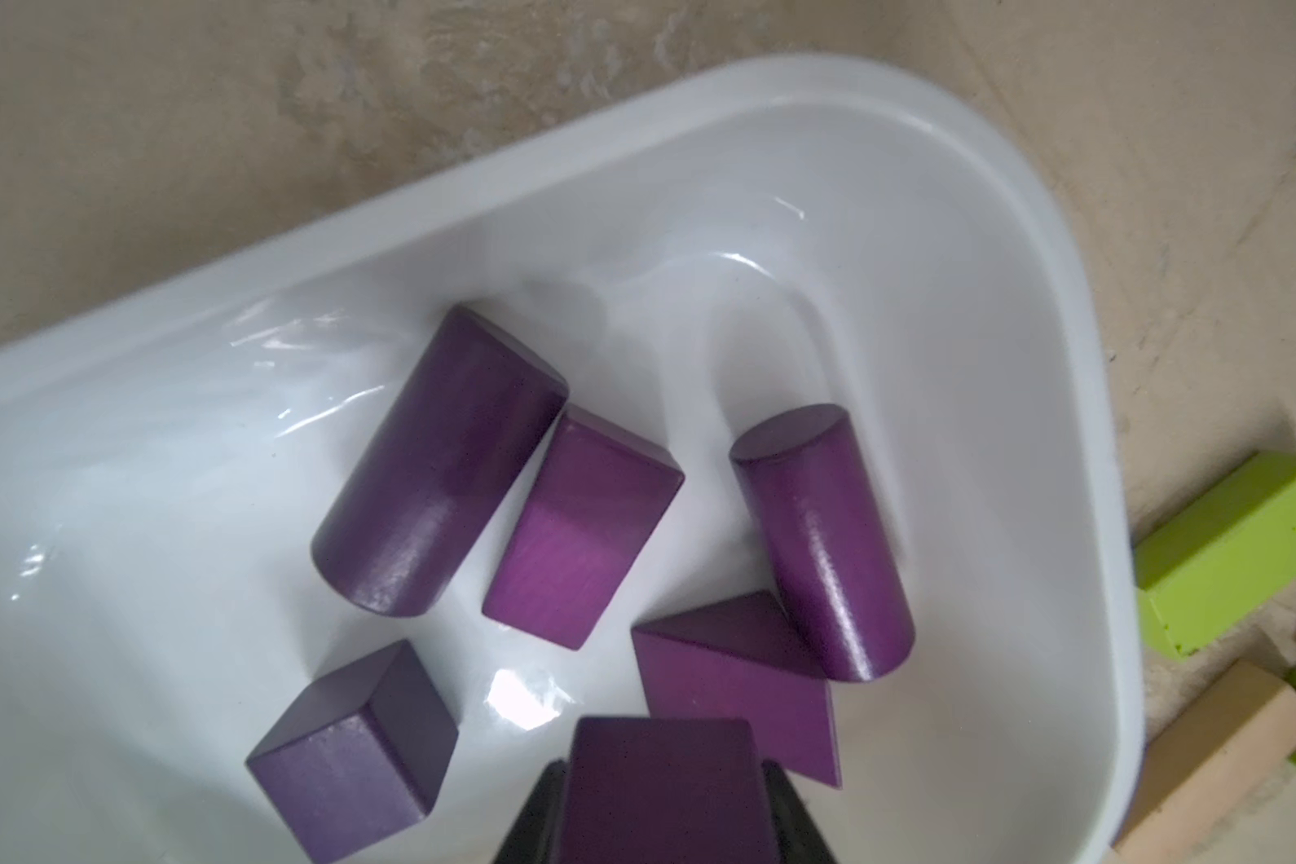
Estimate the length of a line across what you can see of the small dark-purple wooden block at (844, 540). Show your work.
Physical size: about 2.7 cm
Opposite edges: (772, 565), (884, 527)
Apparent size = sqrt((884 - 772)^2 + (565 - 527)^2) = 118 px
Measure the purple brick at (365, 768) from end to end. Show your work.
Physical size: about 4.1 cm
Opposite edges: (314, 680), (401, 829)
Apparent size = sqrt((401 - 314)^2 + (829 - 680)^2) = 173 px
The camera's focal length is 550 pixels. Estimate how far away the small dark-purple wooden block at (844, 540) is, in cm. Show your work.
Depth = focal length * physical size / apparent size = 550 * 2.7 / 118 = 12.6 cm
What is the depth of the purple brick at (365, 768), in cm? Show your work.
Depth = focal length * physical size / apparent size = 550 * 4.1 / 173 = 13.0 cm
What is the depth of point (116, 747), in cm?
14.3
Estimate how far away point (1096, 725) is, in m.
0.104
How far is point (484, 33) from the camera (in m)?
0.120
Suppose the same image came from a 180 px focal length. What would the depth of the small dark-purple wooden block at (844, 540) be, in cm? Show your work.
Depth = focal length * physical size / apparent size = 180 * 2.7 / 118 = 4.1 cm
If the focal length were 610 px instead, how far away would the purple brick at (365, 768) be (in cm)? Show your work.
Depth = focal length * physical size / apparent size = 610 * 4.1 / 173 = 14.5 cm
